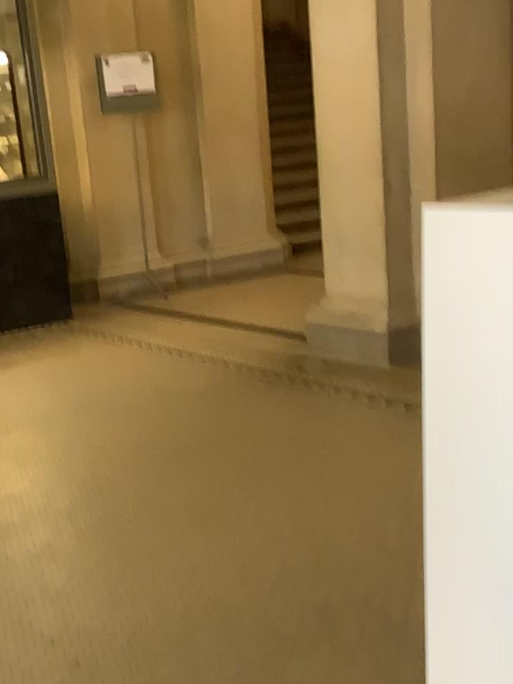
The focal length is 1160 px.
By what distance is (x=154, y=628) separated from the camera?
315 centimetres

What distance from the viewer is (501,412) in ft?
6.32

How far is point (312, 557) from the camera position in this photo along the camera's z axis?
3.59 meters

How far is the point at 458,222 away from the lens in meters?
1.92

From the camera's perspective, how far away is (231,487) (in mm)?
4275

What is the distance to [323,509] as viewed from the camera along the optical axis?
4.00 metres

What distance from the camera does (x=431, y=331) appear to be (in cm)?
203

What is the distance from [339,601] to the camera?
326 centimetres

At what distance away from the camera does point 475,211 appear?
6.24ft
